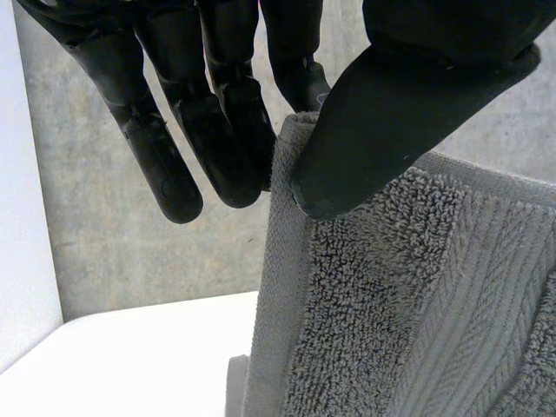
lens-to-point (78, 95) distance (mm)	603
point (204, 264) camera range (mm)	656
deeper of point (50, 374) and point (99, 102)	point (99, 102)
more remote of point (92, 345) and point (488, 122)	point (488, 122)
3D dist point (99, 102) to point (139, 228) (mm)	239
range to point (139, 228) (mm)	635
